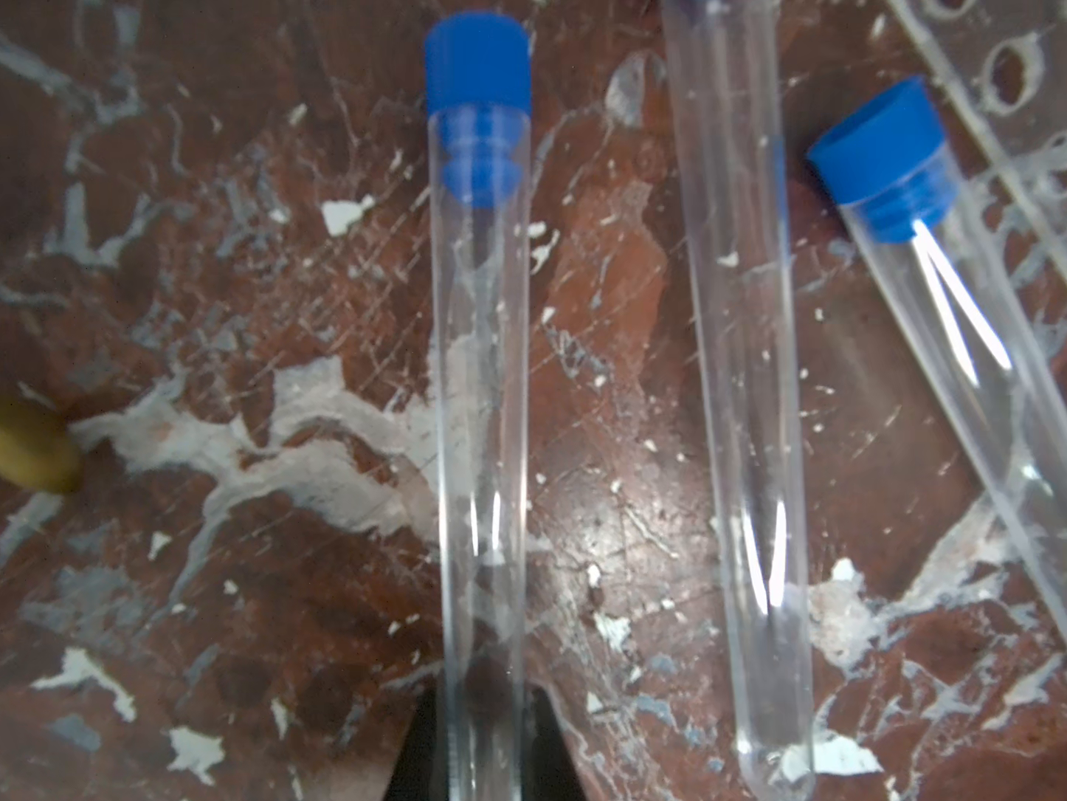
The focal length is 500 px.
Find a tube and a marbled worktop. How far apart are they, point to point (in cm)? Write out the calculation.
Tube: pixel (480, 378), depth ≈ 8.6 cm
Marbled worktop: pixel (88, 223), depth ≈ 7.7 cm
Gap in the image plane ≈ 6.4 cm
Depth gap = 8.6 − 7.7 = 0.9 cm
Distance = √(gap in the image plane² + depth gap²) = √(6.4² + 0.9²) = 6.5 cm
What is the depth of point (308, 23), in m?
0.076
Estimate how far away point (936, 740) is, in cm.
11.5
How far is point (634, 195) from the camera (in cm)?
8.7
